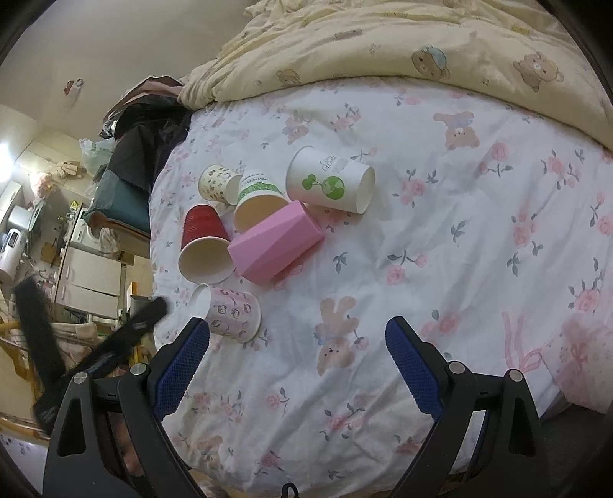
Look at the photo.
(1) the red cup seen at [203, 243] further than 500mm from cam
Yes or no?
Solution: no
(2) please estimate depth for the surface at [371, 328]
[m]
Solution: Somewhere near 0.203m.
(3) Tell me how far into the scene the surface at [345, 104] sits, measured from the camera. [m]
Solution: The depth is 0.295m.
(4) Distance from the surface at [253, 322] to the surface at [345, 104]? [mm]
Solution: approx 331mm
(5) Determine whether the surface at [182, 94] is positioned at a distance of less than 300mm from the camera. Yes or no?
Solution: no
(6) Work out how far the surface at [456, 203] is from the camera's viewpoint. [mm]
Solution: I'd say 184mm.
